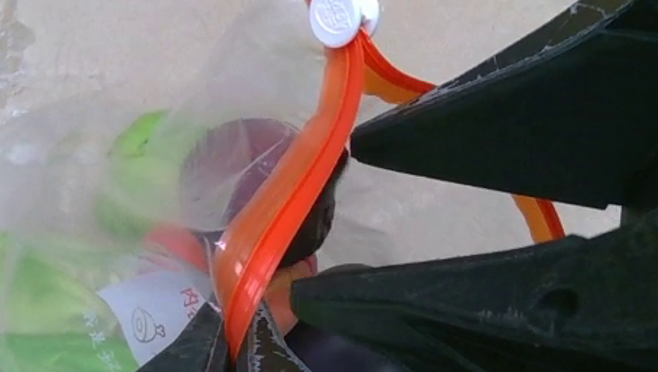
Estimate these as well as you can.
**What distance is the point at (442,314) from the camera at in millimeters? Roughly is fine. Format: JSON**
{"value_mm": 125}

**Report the depth value at the point at (163,5). (in millimeters) Roughly is fine. Format: JSON**
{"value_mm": 387}

**between the point at (515,141) and the point at (481,246) which is further from camera
Format: JSON**
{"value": "point at (481,246)"}

**Guess how far the point at (0,235) is from the lens. (in millimeters) Roughly is fine. Format: JSON**
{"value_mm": 328}

**Is the point at (47,136) less than 900 mm from the camera? Format: JSON**
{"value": true}

**Checking: how far is the point at (429,371) from my camera right now in millimeters? Roughly is fine. Format: JSON**
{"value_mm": 151}

